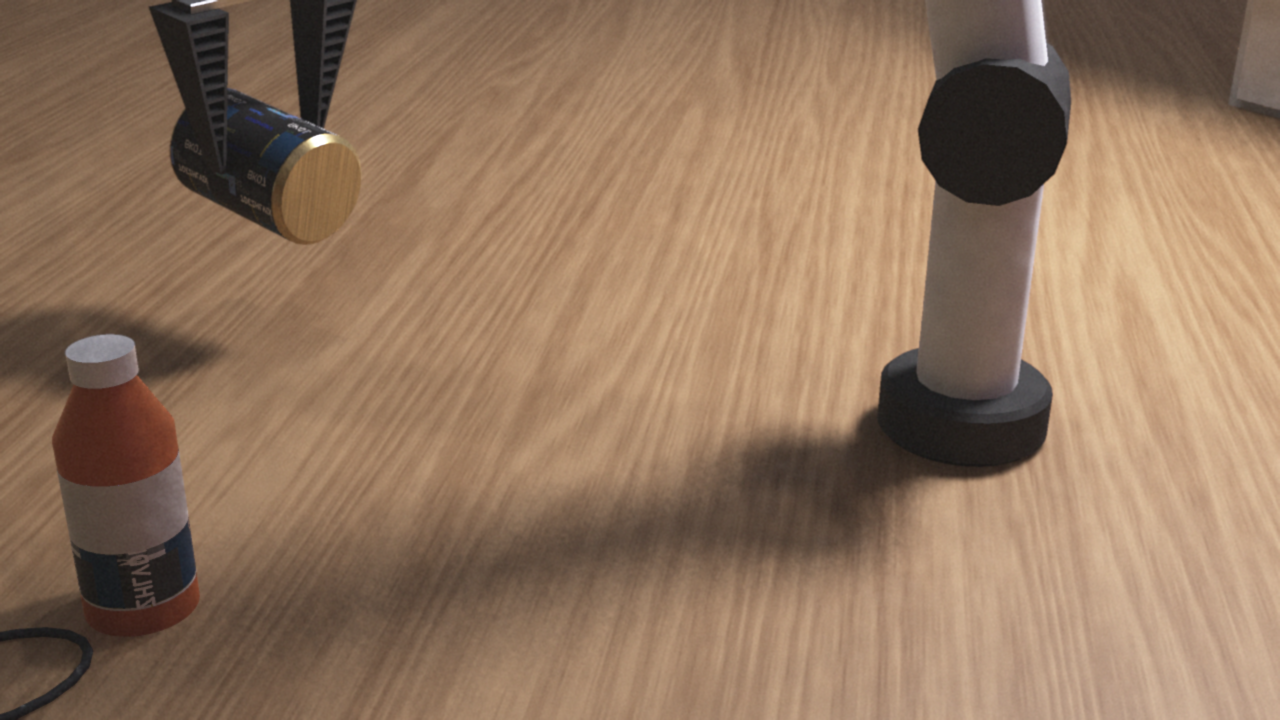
(1) Let me know the depth of the bottle at [123, 494]. Answer in m.
Solution: It's about 0.681 meters away.
(2) Estimate the distance between the camera and the point at [1000, 209]. Answer in m.
Solution: It's about 0.817 meters away.
(3) How far off is the can at [273, 170] from whoever took this picture? Answer in m.
Solution: The depth is 0.917 meters.
(4) Depth estimate for the point at [928, 678], please. Answer in m.
Solution: That's 0.690 meters.
(5) How far does the camera sit from the point at [955, 374]? Answer in m.
Solution: Depth: 0.865 meters.
(6) I'd like the distance from the camera to the point at [90, 407]. Answer in m.
Solution: About 0.672 meters.
